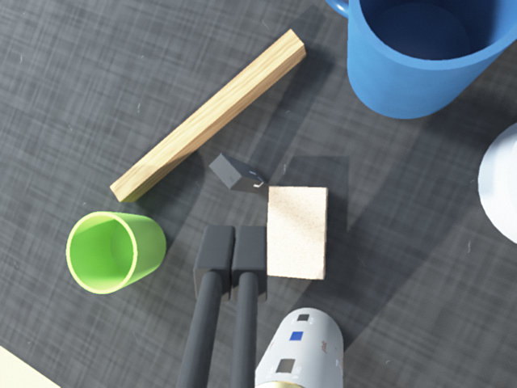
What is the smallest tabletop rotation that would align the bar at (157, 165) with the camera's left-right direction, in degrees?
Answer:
37 deg
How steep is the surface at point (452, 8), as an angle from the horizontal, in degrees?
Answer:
89 deg
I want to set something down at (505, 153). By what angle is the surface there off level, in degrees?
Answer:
90 deg
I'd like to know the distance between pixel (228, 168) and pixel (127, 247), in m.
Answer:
0.153 m
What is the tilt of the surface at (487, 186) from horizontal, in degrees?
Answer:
90 deg
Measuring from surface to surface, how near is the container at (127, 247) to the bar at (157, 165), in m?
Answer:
0.011 m
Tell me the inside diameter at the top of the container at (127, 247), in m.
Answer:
0.059 m
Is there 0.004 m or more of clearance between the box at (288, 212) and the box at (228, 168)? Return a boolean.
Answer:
true
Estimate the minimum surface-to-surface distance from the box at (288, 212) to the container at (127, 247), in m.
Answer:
0.097 m
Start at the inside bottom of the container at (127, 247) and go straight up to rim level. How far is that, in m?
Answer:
0.047 m
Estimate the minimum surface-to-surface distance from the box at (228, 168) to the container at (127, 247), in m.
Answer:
0.086 m
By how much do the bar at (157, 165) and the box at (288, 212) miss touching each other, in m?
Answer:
0.073 m
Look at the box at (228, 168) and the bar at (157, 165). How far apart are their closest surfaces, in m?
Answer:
0.044 m
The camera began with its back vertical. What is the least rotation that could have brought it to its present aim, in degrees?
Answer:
76 deg
